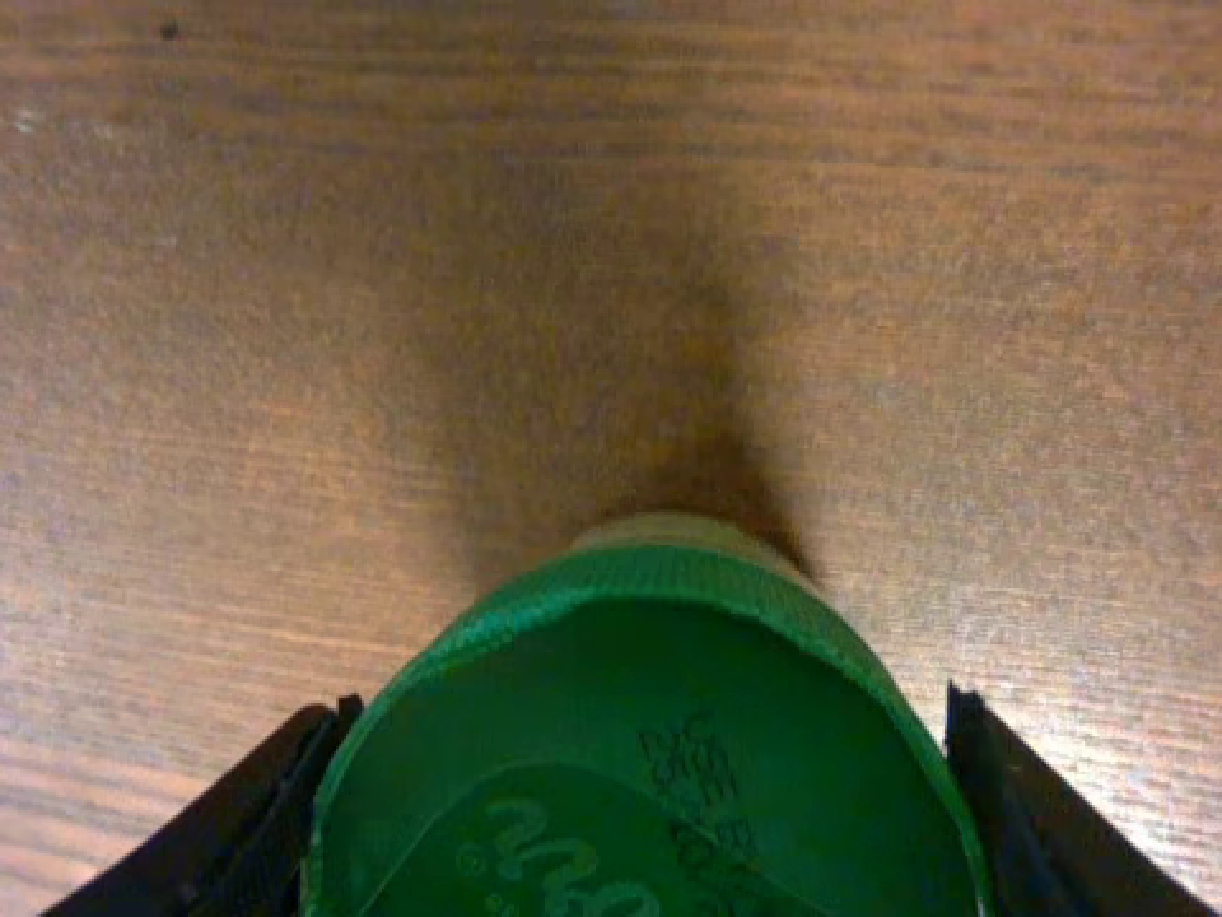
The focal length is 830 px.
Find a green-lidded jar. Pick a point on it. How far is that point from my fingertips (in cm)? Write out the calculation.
Where the fingertips would meet: pixel (627, 759), depth: about 9.5 cm
Green-lidded jar: pixel (645, 750), depth: about 7.6 cm
Forward = object depth - fingertip depth = 7.6 - 9.5 = -1.9 cm
Right of the fingertips: about 0.2 cm
Down from the fingertips: about -0.8 cm
Total distance = sqrt(forward^2 + right^2 + down^2) = sqrt((-1.9)^2 + 0.2^2 + (-0.8)^2) = 2.1 cm
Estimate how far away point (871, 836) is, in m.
0.075
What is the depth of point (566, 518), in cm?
16.2
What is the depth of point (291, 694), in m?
0.175
